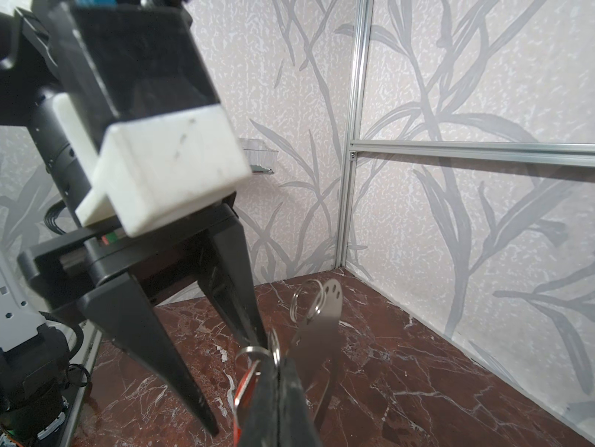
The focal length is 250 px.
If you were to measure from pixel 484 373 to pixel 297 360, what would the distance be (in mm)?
572

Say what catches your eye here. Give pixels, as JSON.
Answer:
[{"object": "raised keyring", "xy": [319, 300]}]

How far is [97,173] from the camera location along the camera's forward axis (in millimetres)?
62

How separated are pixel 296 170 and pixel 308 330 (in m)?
0.697

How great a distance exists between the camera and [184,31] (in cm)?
6.3

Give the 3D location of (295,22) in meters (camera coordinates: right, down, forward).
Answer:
(-0.008, -0.500, 0.674)

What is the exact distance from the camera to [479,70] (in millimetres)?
532

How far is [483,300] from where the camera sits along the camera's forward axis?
562mm

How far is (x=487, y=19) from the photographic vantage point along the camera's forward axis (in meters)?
0.512

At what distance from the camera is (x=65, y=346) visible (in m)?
0.327

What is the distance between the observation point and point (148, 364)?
9.9 cm

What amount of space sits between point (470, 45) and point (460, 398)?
0.625 metres

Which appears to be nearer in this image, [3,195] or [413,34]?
[3,195]

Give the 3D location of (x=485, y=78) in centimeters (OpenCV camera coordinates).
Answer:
(36.0, -26.2, 52.6)

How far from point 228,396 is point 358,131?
2.444ft

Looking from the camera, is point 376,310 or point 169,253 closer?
point 169,253

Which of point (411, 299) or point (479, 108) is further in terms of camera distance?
point (411, 299)

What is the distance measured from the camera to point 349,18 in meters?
0.741
